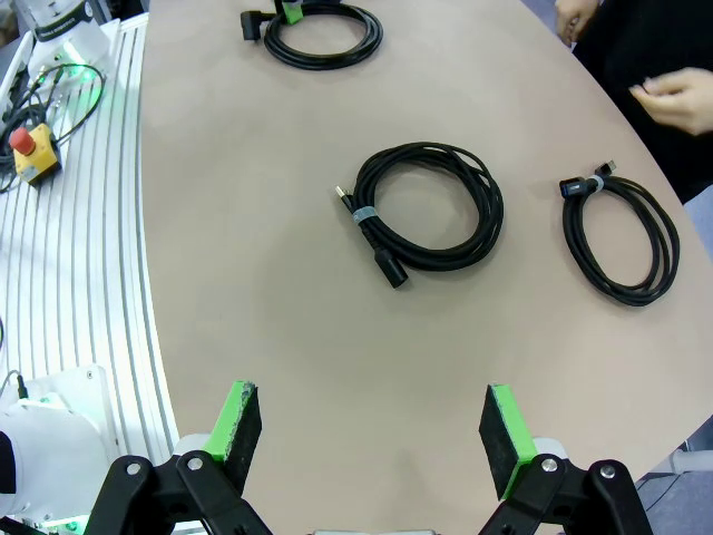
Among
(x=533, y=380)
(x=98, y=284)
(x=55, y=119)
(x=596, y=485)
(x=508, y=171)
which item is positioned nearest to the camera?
(x=596, y=485)

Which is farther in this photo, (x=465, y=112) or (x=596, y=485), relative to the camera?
(x=465, y=112)

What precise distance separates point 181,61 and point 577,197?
50.5 centimetres

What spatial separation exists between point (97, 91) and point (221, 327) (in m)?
0.650

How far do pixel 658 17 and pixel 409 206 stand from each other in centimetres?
45.5

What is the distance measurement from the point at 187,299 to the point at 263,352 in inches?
3.31

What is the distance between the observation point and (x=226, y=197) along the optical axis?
36.7 cm

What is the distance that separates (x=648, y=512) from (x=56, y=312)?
175.7cm

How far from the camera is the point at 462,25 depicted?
1.582ft

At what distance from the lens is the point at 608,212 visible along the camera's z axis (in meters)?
0.374

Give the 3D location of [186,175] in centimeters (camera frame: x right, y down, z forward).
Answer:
(-17.3, -10.1, 37.6)

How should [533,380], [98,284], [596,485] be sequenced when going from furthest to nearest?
[98,284] → [533,380] → [596,485]

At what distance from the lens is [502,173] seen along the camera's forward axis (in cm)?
38.5

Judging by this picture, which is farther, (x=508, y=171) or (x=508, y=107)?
(x=508, y=107)

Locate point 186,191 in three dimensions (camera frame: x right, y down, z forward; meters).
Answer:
(-0.168, -0.083, 0.369)

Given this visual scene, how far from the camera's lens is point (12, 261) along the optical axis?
49.4 centimetres

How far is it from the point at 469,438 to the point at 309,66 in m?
0.423

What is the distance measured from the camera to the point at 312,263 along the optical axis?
1.126 ft

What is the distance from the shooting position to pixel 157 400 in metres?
0.432

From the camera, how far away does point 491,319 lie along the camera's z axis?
1.079 ft

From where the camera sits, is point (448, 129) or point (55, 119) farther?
point (55, 119)

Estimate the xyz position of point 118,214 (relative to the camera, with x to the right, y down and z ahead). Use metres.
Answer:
(-0.355, -0.091, 0.524)

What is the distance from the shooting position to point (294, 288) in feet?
1.099
